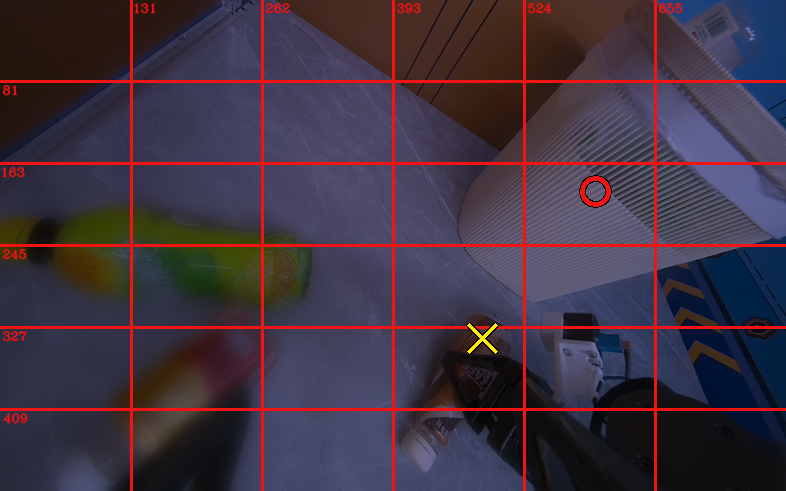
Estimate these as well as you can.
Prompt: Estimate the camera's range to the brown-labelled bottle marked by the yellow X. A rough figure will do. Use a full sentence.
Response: The brown-labelled bottle marked by the yellow X has a depth from the camera of 305 mm.

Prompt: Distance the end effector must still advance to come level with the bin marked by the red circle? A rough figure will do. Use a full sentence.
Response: Along the gripper's pointing direction, the bin marked by the red circle lies ahead of the fingertips by 215 mm.

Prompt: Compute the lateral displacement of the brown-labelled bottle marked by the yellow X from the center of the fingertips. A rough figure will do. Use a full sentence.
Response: In the left-right direction, the brown-labelled bottle marked by the yellow X is displaced from the claw by 113 mm right.

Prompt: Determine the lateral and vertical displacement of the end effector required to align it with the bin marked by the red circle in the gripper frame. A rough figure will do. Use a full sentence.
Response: You point straight at the bin marked by the red circle after moving 226 mm right and 3 mm up.

